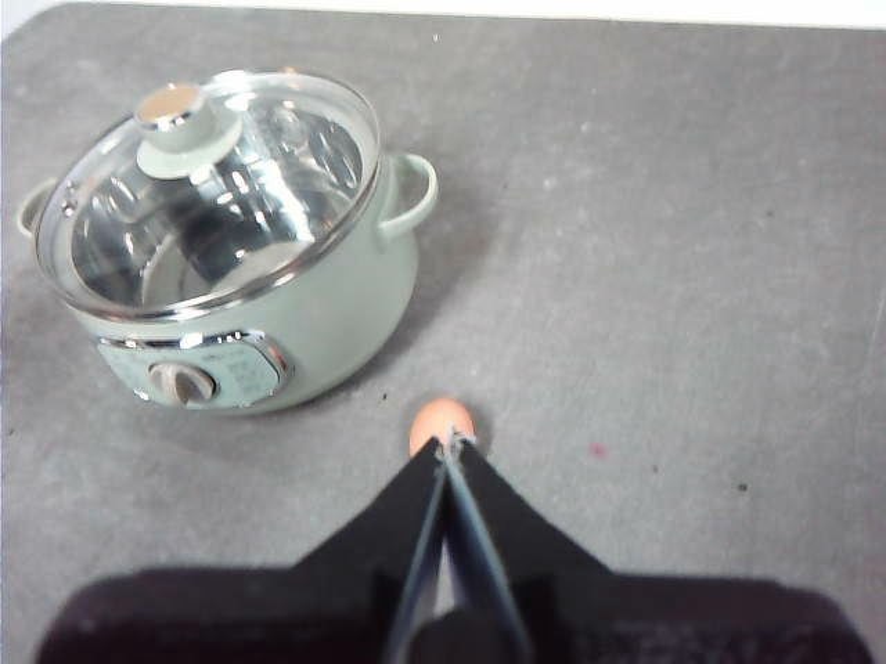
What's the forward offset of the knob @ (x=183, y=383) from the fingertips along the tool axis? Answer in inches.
9.3 inches
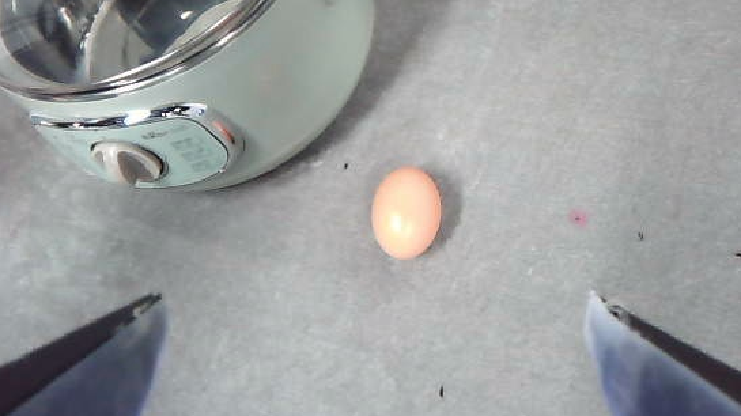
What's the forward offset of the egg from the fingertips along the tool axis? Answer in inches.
8.6 inches
